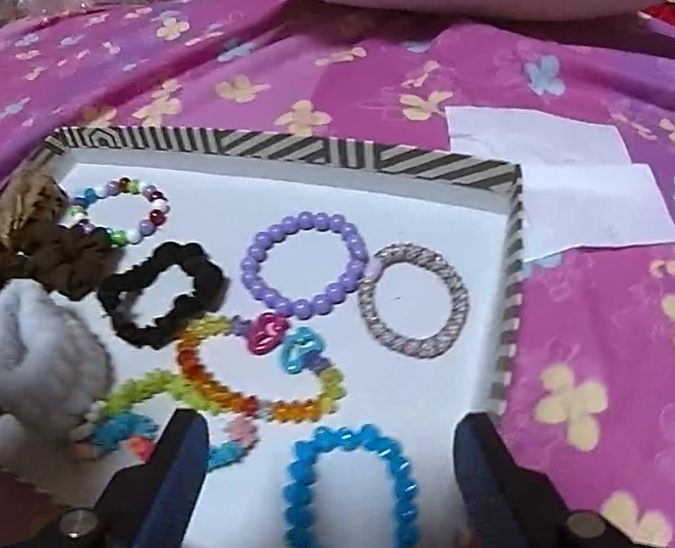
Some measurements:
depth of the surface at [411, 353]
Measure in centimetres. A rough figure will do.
Its depth is about 23 cm.
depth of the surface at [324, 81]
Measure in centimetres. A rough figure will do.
Its depth is about 40 cm.
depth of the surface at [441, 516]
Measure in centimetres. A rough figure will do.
Its depth is about 18 cm.
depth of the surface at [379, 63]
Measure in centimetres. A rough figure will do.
Its depth is about 43 cm.
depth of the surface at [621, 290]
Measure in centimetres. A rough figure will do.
Its depth is about 25 cm.
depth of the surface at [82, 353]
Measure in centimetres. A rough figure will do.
Its depth is about 22 cm.
